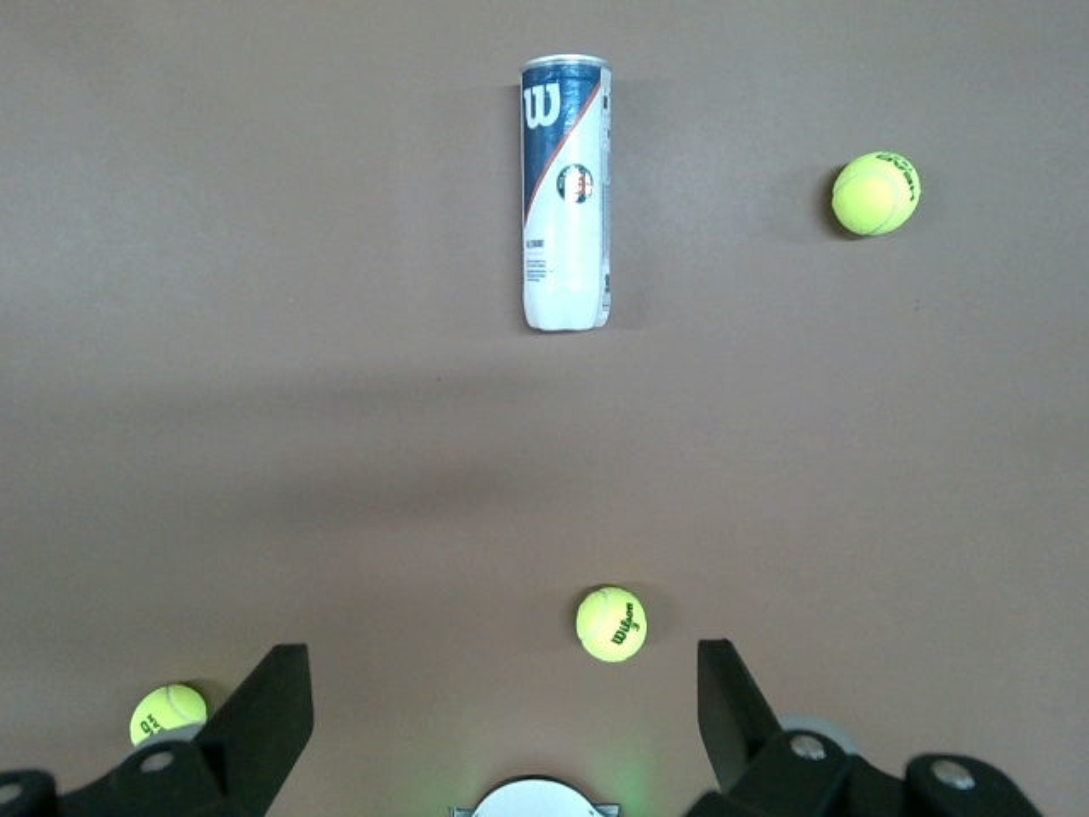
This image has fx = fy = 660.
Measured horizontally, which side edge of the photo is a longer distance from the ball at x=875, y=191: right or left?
left
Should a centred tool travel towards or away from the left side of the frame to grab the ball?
away from
